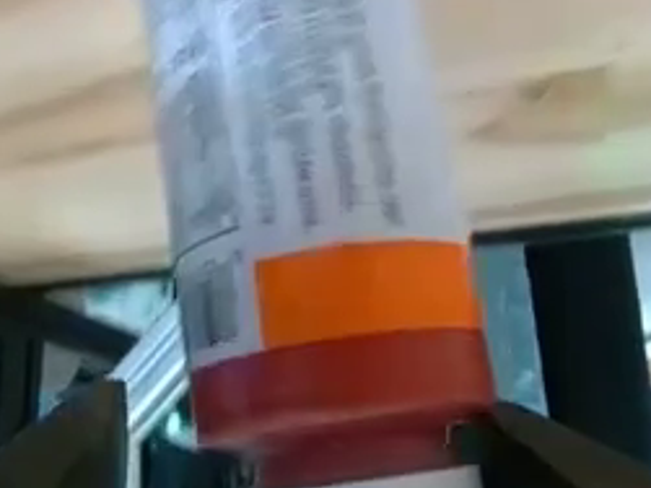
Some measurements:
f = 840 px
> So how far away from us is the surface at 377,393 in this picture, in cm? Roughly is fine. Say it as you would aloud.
Nine centimetres
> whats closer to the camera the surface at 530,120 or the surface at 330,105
The surface at 330,105
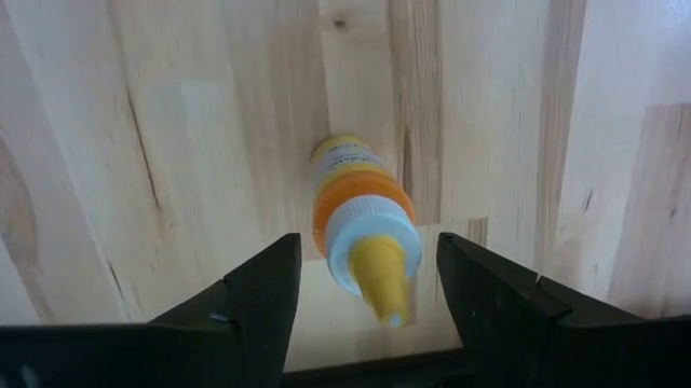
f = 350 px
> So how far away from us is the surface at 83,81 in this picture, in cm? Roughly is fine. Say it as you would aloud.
Sixteen centimetres
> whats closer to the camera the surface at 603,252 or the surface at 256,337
The surface at 256,337
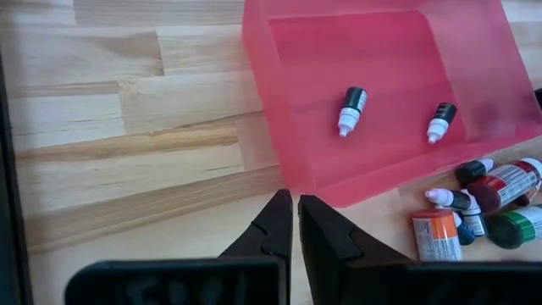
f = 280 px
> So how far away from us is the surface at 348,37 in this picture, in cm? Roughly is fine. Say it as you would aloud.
Twenty-eight centimetres
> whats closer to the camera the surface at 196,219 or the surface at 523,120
The surface at 196,219
